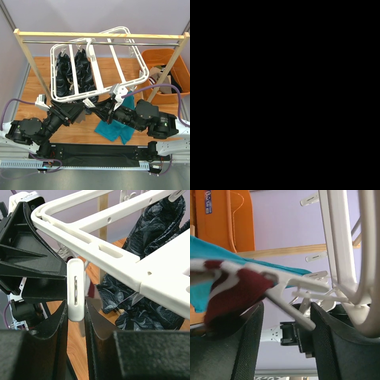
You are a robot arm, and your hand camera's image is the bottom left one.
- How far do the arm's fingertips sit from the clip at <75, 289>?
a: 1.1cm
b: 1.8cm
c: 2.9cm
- c
